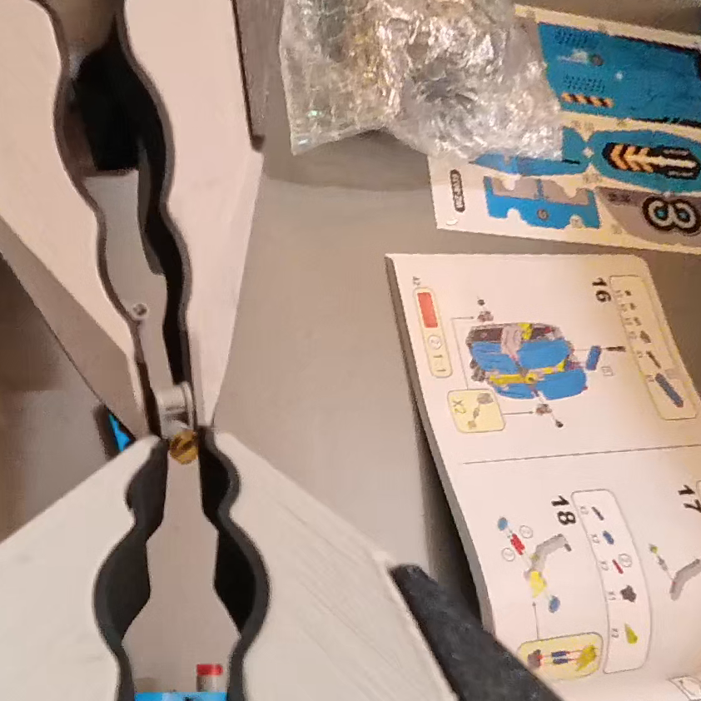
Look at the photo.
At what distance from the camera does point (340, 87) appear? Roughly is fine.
~0.29 metres.
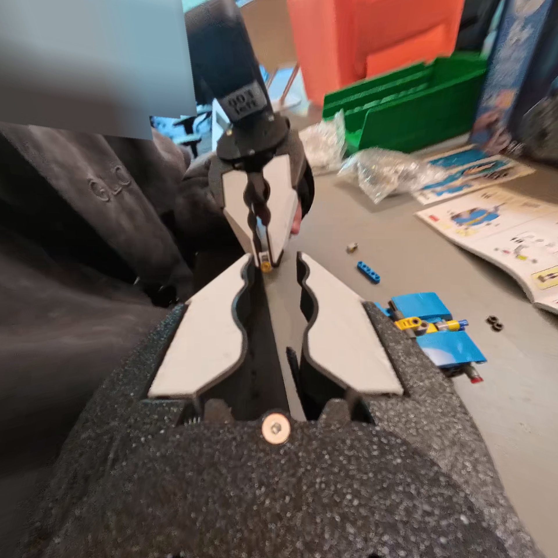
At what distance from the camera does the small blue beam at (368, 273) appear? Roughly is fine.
~0.29 metres.
